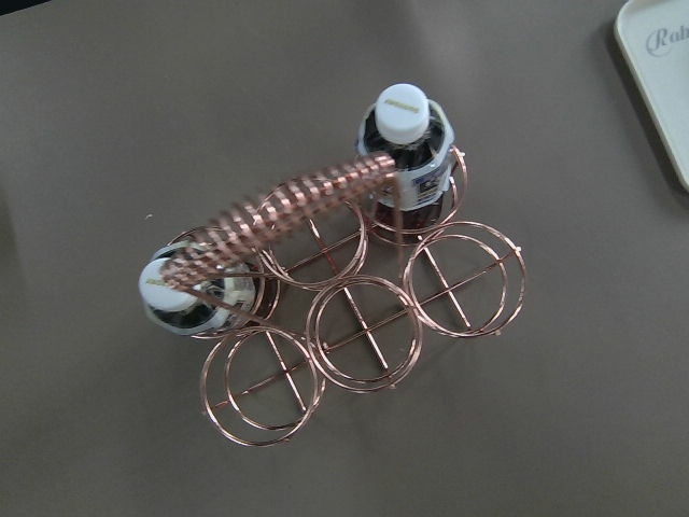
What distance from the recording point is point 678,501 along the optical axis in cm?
44.4

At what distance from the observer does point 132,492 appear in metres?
0.473

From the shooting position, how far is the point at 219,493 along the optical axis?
1.537 ft

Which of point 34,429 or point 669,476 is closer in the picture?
point 669,476

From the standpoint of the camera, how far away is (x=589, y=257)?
477mm

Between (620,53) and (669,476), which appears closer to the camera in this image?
(669,476)

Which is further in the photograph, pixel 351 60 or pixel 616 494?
pixel 351 60

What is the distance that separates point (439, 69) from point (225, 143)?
9.08 inches

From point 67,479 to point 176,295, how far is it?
12.79 inches

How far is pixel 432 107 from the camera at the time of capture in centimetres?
31.6

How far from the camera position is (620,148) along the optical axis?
0.488m

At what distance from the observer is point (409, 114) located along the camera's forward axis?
285 millimetres

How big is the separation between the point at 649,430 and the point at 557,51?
37.5cm

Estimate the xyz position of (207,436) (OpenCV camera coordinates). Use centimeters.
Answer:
(-13.1, 16.7, 47.6)

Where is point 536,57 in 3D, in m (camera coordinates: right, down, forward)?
(0.193, -0.206, 0.505)

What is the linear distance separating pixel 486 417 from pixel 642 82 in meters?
0.356

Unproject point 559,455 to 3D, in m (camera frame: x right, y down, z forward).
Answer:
(0.195, 0.176, 0.456)

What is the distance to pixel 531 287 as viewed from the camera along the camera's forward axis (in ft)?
1.563

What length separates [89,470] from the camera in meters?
0.478

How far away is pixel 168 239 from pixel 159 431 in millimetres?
186

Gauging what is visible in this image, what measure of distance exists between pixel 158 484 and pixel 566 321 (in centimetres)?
41.4
